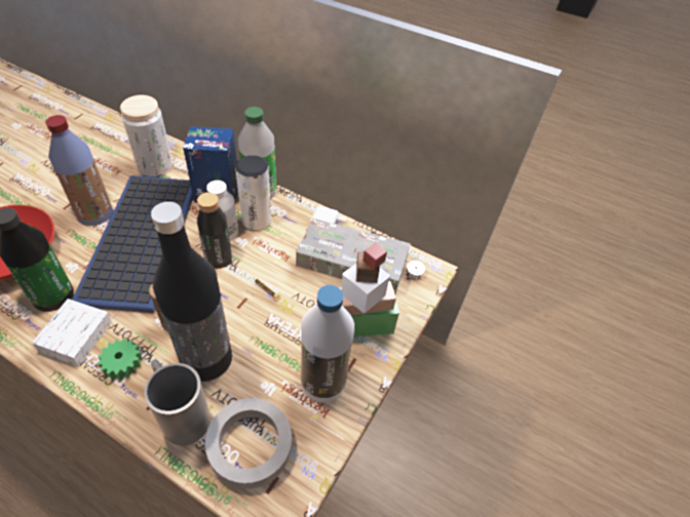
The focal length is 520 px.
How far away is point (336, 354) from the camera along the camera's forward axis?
61.9cm

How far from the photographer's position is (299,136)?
124.1cm

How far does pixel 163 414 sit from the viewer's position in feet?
1.937

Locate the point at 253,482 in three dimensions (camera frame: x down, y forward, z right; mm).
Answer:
(272, 621, -112)

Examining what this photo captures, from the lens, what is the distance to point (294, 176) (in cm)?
134.8

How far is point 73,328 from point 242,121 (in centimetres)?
74.5

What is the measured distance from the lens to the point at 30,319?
767 millimetres

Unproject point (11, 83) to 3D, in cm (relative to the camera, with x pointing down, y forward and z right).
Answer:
(-40.9, 116.4, -77.8)

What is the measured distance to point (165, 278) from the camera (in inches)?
22.37

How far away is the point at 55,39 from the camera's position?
149.0 centimetres

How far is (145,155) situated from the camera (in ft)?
3.098

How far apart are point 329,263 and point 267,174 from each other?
0.578 ft

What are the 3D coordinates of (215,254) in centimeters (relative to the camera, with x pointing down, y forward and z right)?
(-0.6, 82.8, -21.2)

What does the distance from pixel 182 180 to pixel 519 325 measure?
1076 mm

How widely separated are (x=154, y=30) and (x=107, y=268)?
730 millimetres

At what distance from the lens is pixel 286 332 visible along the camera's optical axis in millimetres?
786

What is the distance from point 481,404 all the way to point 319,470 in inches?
32.98
